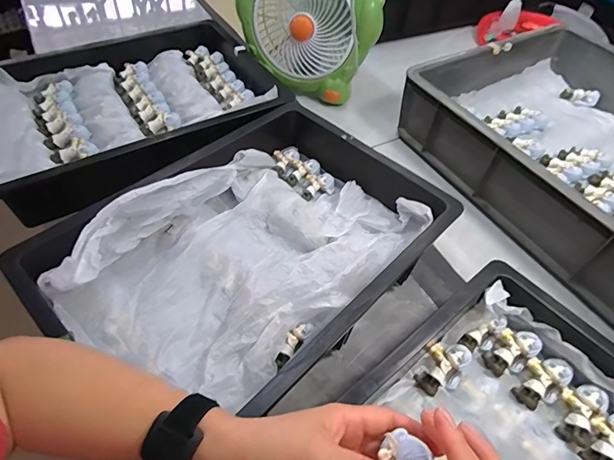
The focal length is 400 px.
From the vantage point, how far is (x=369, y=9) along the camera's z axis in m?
0.664

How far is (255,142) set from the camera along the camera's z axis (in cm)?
59.6

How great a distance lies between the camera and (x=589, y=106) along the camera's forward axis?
0.761m

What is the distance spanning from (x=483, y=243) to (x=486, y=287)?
0.190 meters

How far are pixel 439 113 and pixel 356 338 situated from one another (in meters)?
0.371

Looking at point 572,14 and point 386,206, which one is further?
point 572,14

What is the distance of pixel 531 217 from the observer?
1.843 feet

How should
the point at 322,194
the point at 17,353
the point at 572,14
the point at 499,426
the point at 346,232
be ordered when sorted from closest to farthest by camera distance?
the point at 17,353, the point at 499,426, the point at 346,232, the point at 322,194, the point at 572,14

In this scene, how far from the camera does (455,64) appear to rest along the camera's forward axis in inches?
27.20

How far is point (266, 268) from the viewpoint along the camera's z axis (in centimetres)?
48.9

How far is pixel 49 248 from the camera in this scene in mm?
447

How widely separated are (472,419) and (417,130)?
45.5 centimetres

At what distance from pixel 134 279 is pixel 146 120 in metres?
0.321

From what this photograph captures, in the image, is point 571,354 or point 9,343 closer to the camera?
point 9,343

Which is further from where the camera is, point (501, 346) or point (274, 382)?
point (501, 346)

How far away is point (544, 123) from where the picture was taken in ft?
2.316

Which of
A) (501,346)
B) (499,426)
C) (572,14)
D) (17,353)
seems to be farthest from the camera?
(572,14)

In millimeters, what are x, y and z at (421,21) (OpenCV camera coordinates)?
(274, -501, 969)

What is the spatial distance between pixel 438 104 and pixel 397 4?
43.0cm

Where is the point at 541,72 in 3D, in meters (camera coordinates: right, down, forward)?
(0.468, -0.315, 0.808)

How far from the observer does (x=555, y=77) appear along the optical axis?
2.619 ft

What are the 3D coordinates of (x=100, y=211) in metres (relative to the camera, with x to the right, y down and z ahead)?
(-0.235, -0.021, 0.451)

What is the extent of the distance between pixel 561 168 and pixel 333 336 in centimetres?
48.3
